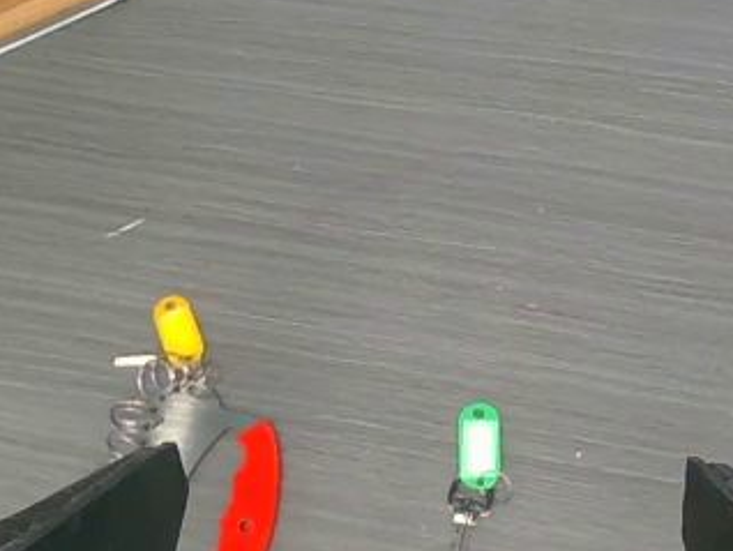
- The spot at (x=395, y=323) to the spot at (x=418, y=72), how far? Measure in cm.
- Roughly 17.8 centimeters
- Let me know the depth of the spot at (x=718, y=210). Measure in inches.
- Roughly 20.5 inches
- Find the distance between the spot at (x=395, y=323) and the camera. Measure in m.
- Roughly 0.519 meters
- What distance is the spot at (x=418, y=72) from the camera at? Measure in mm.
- Roughly 598 millimeters
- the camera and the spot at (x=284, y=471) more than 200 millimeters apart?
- Yes
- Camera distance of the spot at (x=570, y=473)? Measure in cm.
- Roughly 46.3 centimeters
